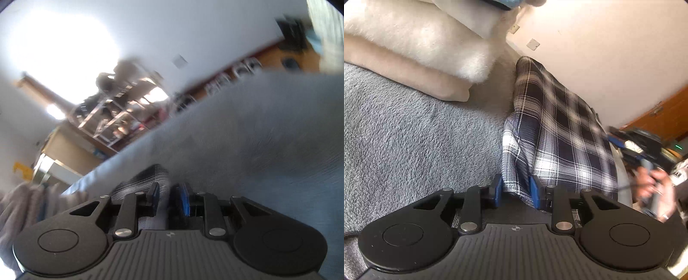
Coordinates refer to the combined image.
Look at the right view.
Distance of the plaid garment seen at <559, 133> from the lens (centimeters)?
About 20.2 centimeters.
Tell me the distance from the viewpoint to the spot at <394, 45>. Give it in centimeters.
About 7.7 centimeters.
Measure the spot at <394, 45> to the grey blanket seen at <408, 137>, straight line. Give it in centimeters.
About 7.3 centimeters.
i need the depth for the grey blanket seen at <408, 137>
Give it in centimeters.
About 10.4 centimeters.
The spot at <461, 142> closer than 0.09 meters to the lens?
Nope.
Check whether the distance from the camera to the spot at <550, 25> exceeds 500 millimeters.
Yep.
